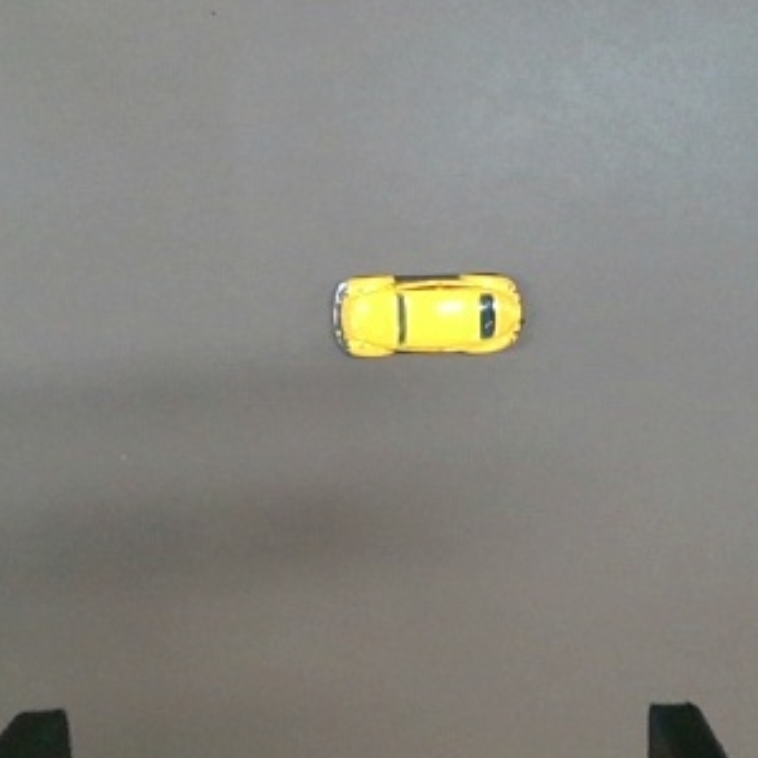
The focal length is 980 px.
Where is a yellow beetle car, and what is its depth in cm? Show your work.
Position in the image: (448, 312)
Endpoints: (334, 317), (521, 313)
Span in pixels = sqrt((521 - 334)**2 + (317 - 313)**2) = 187 px
Actual span ~ 10.8 cm
Distance = focal length * actual span / span in pixels = 980 * 10.8 / 187 = 56.6 cm
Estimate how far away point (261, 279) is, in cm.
59.5
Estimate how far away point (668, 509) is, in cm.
60.6
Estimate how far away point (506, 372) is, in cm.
59.8
